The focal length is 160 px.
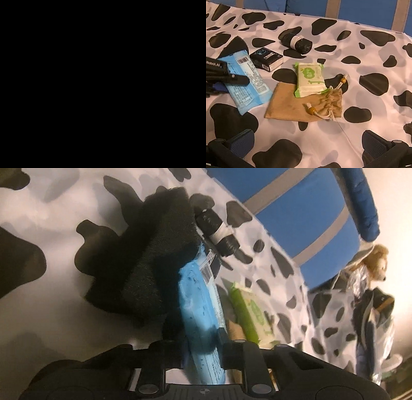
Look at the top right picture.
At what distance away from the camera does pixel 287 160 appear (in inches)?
8.60

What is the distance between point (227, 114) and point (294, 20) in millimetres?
403

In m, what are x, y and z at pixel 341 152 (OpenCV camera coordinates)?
(0.048, 0.101, 0.229)

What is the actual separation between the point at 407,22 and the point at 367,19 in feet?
0.433

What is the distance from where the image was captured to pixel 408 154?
73mm

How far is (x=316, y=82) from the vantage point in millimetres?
318

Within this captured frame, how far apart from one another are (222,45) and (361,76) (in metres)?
0.392

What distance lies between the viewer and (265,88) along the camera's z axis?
31.8 centimetres

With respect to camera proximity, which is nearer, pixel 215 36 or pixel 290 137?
pixel 290 137

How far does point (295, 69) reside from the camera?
0.388 metres

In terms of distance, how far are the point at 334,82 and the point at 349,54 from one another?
4.69 inches

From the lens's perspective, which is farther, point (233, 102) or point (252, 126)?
point (233, 102)

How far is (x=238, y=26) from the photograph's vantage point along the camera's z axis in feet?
1.825

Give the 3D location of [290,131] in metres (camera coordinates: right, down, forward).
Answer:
(-0.030, 0.076, 0.256)

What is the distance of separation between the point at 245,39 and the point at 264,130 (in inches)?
12.20

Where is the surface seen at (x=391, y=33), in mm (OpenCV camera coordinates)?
(257, -160, 456)

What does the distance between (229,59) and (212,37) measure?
0.732 ft

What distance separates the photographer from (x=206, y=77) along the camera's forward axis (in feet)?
0.717

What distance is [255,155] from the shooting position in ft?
0.728

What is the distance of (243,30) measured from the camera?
19.36 inches

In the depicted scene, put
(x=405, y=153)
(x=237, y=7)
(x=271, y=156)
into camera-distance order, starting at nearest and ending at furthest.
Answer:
(x=405, y=153) → (x=271, y=156) → (x=237, y=7)

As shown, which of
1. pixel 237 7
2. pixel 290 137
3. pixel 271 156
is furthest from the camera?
pixel 237 7

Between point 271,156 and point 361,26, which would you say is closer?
point 271,156
